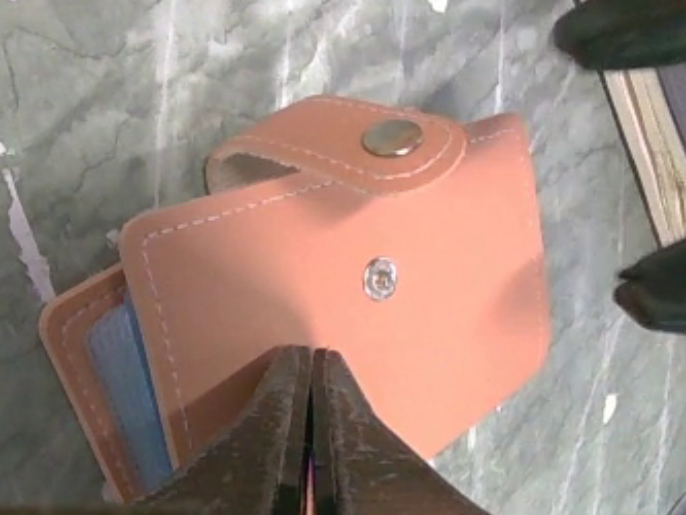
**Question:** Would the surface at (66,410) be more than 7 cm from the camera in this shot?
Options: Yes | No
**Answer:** Yes

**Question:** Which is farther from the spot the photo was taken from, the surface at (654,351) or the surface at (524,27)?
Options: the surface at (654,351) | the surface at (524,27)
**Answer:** the surface at (654,351)

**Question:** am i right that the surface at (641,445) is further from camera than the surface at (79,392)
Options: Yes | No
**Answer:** Yes

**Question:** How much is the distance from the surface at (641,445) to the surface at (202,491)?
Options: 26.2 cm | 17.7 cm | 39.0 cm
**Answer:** 26.2 cm

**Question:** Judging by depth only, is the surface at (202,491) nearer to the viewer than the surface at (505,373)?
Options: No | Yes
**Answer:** Yes

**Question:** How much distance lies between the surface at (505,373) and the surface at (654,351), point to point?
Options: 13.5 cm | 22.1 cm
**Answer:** 13.5 cm

